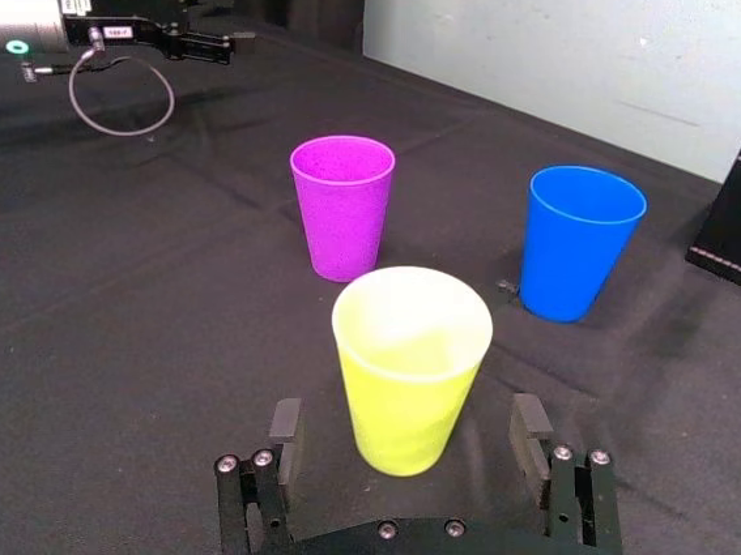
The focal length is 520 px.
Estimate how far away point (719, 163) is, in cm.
69.8
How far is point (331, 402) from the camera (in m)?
0.270
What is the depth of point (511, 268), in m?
0.364
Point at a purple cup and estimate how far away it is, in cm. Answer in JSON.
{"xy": [341, 242], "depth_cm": 31.9}
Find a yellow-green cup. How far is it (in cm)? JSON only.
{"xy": [412, 327], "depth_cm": 23.9}
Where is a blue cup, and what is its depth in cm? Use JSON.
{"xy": [576, 268], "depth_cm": 28.8}
